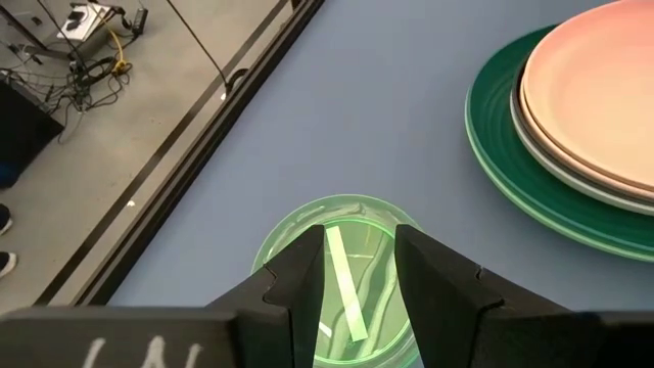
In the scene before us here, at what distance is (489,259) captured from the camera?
264 millimetres

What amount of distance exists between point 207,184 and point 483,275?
34.2cm

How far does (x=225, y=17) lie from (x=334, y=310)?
245.1 centimetres

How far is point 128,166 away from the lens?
1710 mm

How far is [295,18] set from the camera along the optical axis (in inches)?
18.95

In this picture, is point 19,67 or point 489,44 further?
point 19,67

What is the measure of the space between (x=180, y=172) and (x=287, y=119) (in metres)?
0.136

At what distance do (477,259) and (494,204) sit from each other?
53mm

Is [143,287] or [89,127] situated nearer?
[143,287]

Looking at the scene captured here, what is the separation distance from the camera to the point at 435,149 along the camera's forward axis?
330 millimetres

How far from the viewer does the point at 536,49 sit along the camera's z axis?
28.1 centimetres

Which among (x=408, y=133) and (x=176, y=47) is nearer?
(x=408, y=133)

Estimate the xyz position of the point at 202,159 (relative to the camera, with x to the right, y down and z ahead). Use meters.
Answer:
(-0.146, -0.032, 0.380)

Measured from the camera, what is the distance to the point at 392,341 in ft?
0.810

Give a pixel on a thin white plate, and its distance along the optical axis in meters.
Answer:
[531, 133], 0.243 meters

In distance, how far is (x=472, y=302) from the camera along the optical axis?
0.061 meters

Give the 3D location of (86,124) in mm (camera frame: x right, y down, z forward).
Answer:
(-1470, -383, 1979)

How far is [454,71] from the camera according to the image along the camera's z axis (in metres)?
0.381
